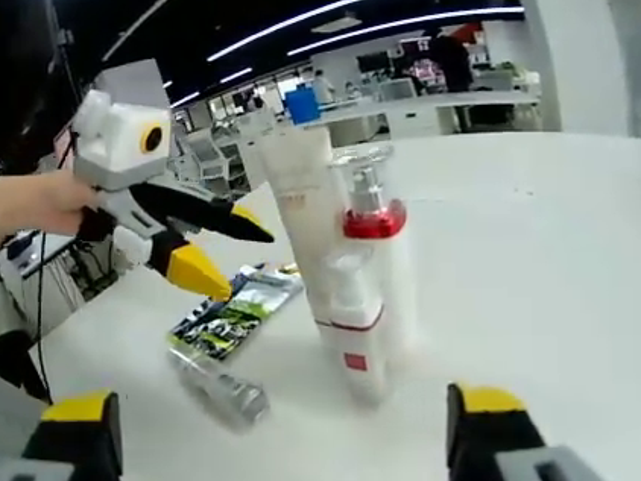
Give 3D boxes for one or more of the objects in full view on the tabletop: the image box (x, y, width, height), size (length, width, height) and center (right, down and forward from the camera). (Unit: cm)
1. small white bottle: [325, 244, 64, 160]; [3.3, 2.9, 11.6]; [2.7, 6.6, 19.5] cm
2. clear plastic tube: [170, 343, 99, 85]; [13.5, 3.1, 2.9]; [-10.0, 12.3, 25.1] cm

